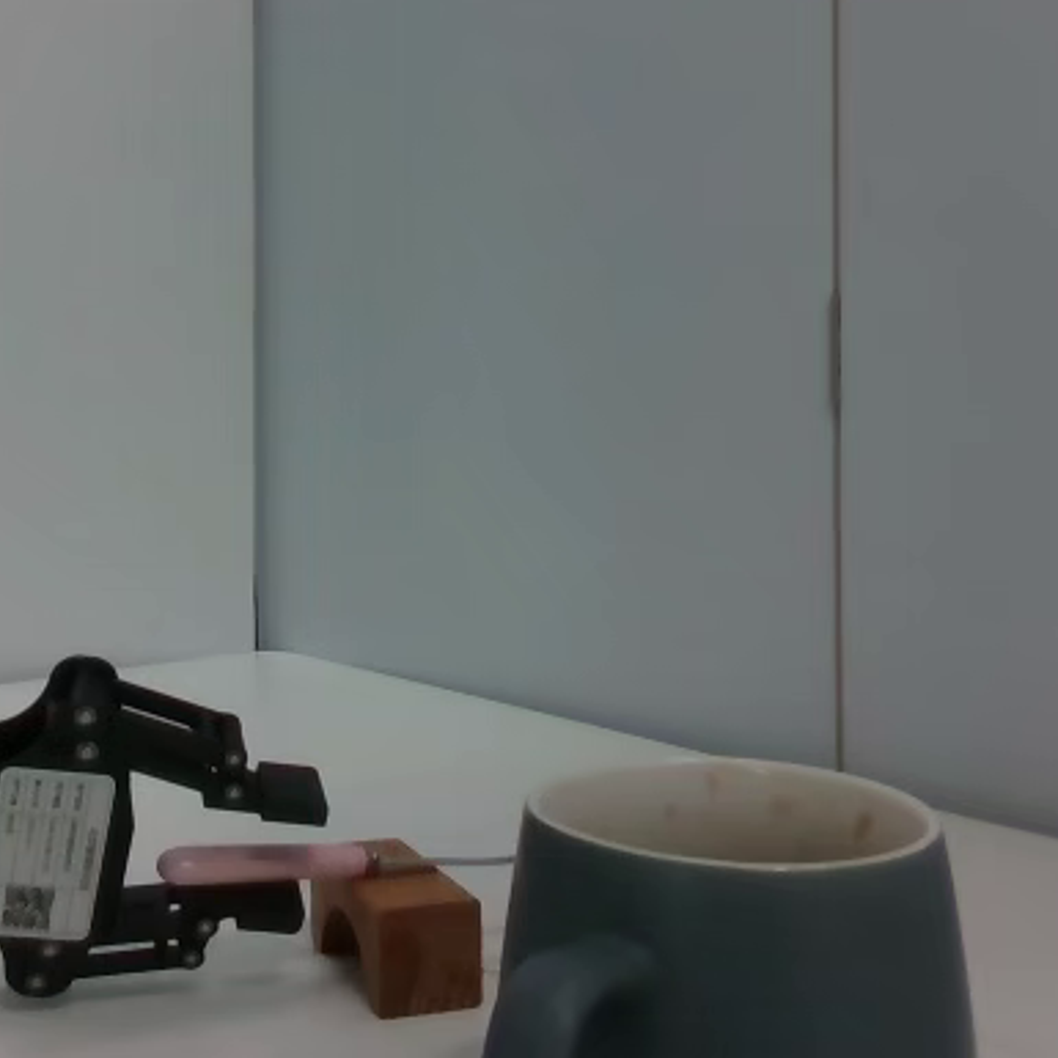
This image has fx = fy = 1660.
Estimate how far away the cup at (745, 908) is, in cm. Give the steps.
Physical size ≈ 7.2 cm
Edges: (509, 908), (954, 908)
Size in pixels = 954 - 509 = 445 px
Distance from the camera = focal length · physical size / size in pixels = 1660 · 7.2 / 445 = 26.9 cm
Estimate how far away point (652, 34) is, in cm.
75.7
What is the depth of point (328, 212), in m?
0.949
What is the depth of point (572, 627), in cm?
81.0
